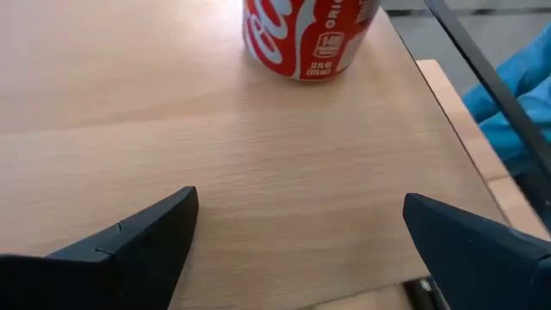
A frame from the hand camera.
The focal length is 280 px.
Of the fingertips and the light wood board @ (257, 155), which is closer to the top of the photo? the light wood board @ (257, 155)
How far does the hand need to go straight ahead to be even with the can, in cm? around 3.3 cm
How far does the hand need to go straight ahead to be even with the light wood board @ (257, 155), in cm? around 2.0 cm
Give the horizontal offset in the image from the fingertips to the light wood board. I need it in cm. left by 2.1 cm
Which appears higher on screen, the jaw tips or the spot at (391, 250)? the jaw tips
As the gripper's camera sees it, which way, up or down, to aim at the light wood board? up
